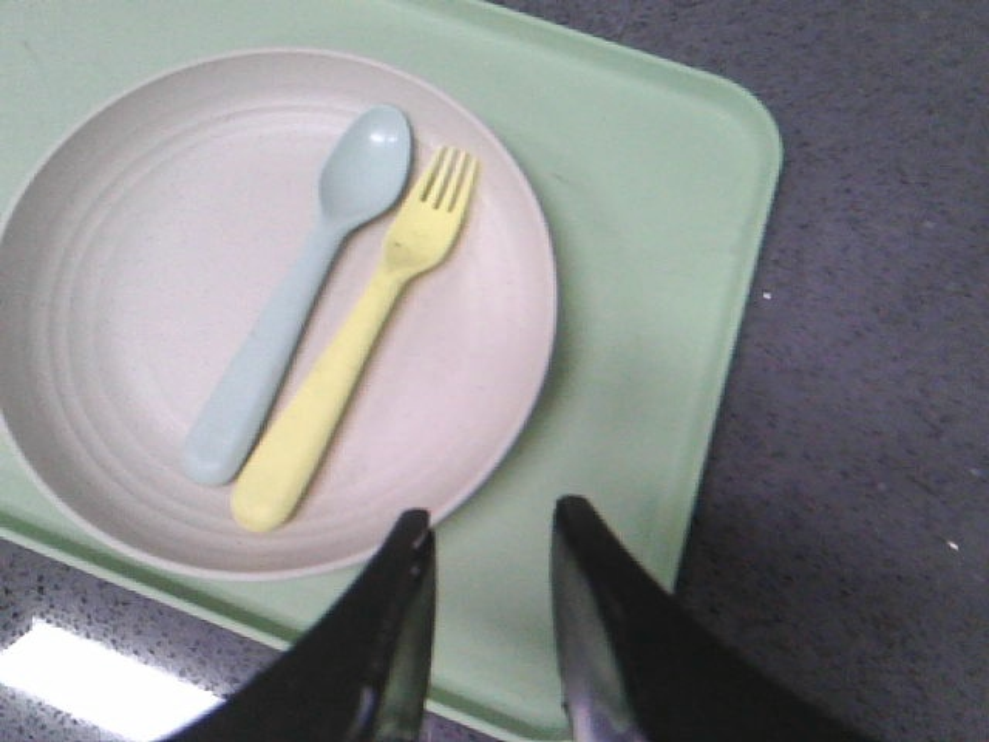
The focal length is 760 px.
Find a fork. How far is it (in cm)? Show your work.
Pixel: (275, 475)
Opposite edges: (245, 528), (469, 154)
Apparent size = sqrt((469 - 245)**2 + (528 - 154)**2) = 436 px
Actual size ~ 16.2 cm
Distance from the camera = focal length * actual size / apparent size = 760 * 16.2 / 436 = 28.2 cm
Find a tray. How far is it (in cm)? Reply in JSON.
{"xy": [651, 158], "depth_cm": 32.0}
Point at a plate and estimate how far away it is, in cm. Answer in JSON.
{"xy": [152, 235], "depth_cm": 29.6}
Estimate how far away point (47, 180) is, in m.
0.277
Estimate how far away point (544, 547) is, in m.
0.269
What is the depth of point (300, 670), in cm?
7.2
